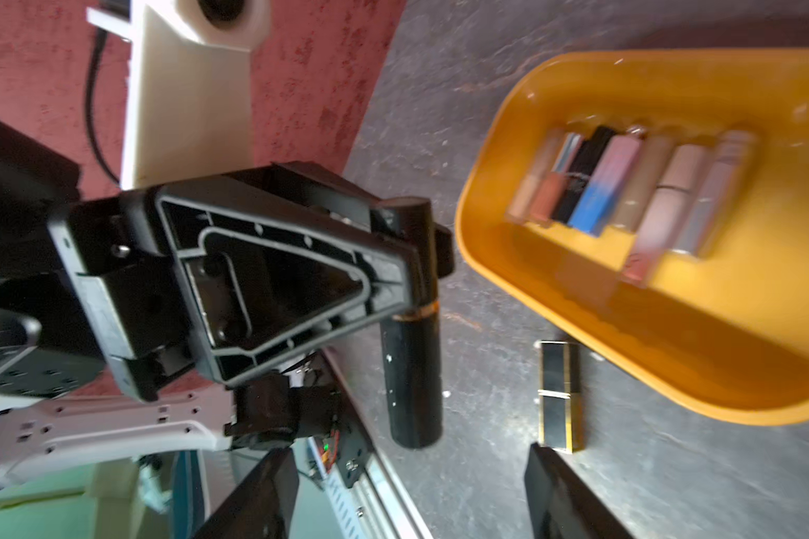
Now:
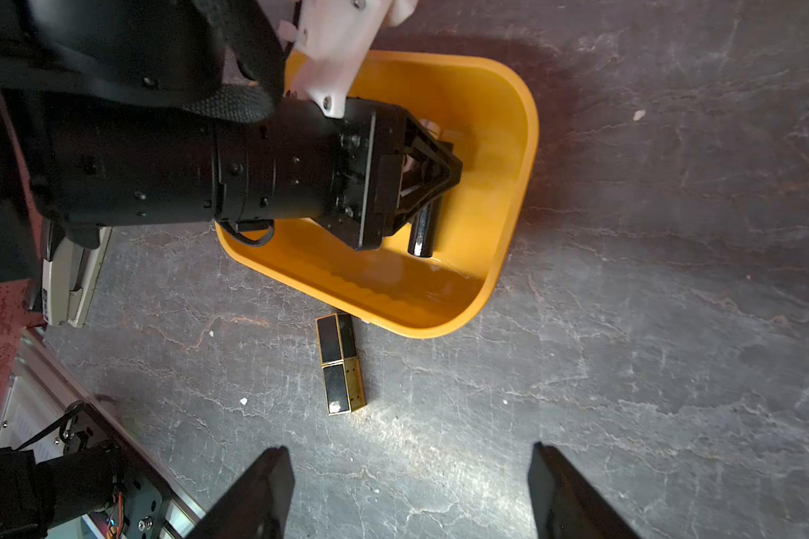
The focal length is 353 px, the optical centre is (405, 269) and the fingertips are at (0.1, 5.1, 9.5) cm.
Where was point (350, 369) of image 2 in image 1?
[572, 406]
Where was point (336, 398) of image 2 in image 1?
[554, 432]
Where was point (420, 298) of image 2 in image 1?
[689, 353]
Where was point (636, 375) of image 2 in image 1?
out of view
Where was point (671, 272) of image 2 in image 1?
out of view
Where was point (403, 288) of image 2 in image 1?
[659, 334]
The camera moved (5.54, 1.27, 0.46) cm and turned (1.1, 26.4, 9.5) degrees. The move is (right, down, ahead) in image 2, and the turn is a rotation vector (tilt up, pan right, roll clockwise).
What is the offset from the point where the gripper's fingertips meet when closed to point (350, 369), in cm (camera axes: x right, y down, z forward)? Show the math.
Same point in image 1: (572, 406)
Lens distortion: small
With the camera's turn undone = (572, 406) rotated by (-1.1, -26.4, -9.5) degrees = (418, 385)
Shift in x = 418 - 350 = 68 px
Pixels from centre = 418 - 405 = 13 px
Depth = (focal length × move right - pixels from centre × move ahead) / shift = (353 × 5.54 - 13 × 0.46) / 68 = (1955.62 - 5.98) / 68 = 1949.64 / 68 = 28.7 cm
Right of the camera ≈ -4.5 cm
Down from the camera ≈ 7.6 cm
From the fingertips = (right, down, depth) - fingertips = (-4.5, 7.6, 28.7) - (0.1, 5.1, 9.5) = (-4.6, 2.5, 19.2) cm
Would closing now pinch that exact spot? no
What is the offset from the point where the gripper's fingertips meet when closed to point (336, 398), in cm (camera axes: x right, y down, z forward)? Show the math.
Same point in image 1: (554, 432)
Lens distortion: small
With the camera's turn undone = (554, 432) rotated by (-1.1, -26.4, -9.5) degrees = (407, 413)
Shift in x = 407 - 336 = 71 px
Pixels from centre = 407 - 405 = 2 px
Depth = (focal length × move right - pixels from centre × move ahead) / shift = (353 × 5.54 - 2 × 0.46) / 71 = (1955.62 - 0.92) / 71 = 1954.7 / 71 = 27.5 cm
Right of the camera ≈ -5.4 cm
Down from the camera ≈ 9.5 cm
From the fingertips = (right, down, depth) - fingertips = (-5.4, 9.5, 27.5) - (0.1, 5.1, 9.5) = (-5.5, 4.4, 18.0) cm
Would closing now pinch that exact spot? no
